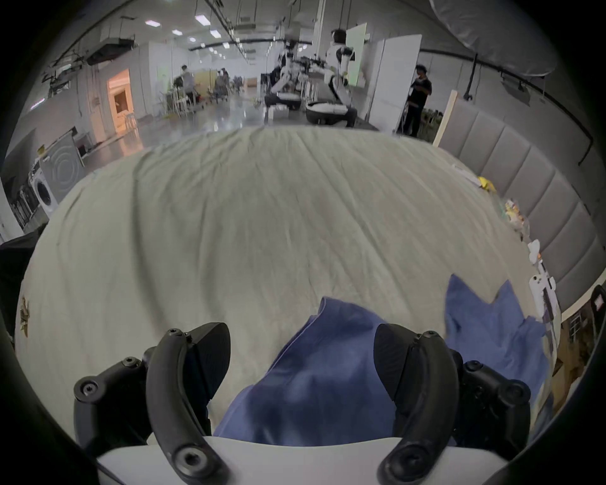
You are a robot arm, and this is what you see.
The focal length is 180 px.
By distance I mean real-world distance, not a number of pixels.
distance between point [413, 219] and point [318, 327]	25 centimetres
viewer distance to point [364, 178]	34 centimetres
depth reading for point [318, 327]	15 centimetres
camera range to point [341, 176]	33 centimetres
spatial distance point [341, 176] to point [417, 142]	72 centimetres
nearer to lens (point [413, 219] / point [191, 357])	Point [191, 357]
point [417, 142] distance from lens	69 centimetres
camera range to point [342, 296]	17 centimetres
